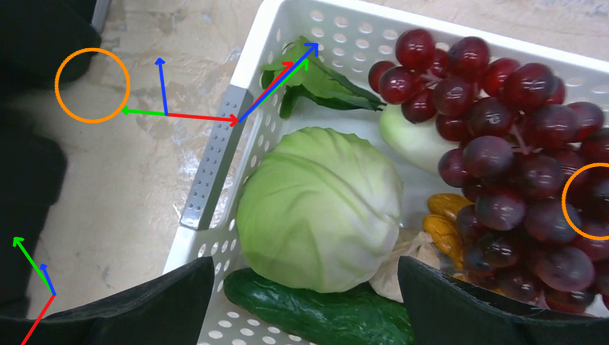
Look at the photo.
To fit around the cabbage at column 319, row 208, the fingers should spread 0.085 m.
